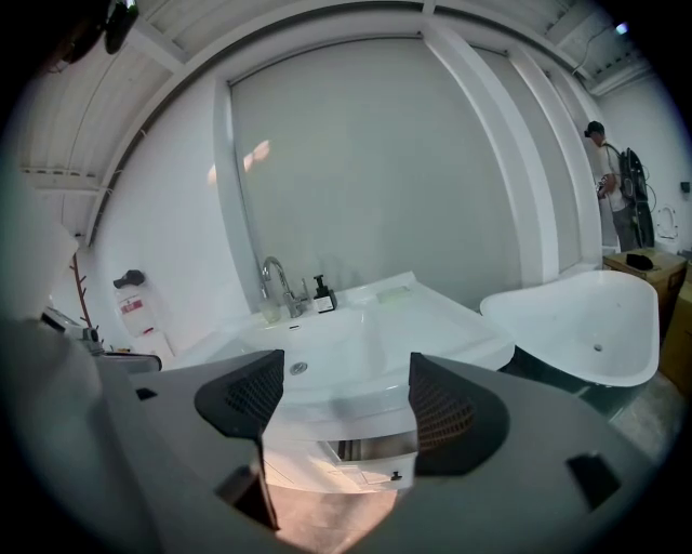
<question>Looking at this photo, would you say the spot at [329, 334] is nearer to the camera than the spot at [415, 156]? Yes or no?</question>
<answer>Yes</answer>
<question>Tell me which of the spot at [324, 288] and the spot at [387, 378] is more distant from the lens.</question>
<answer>The spot at [324, 288]</answer>
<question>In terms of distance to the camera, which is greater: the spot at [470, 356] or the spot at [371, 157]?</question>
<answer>The spot at [371, 157]</answer>
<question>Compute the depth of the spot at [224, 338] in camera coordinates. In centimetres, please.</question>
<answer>60.8cm</answer>
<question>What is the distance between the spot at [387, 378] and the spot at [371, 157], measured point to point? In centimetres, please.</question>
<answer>89.0cm</answer>
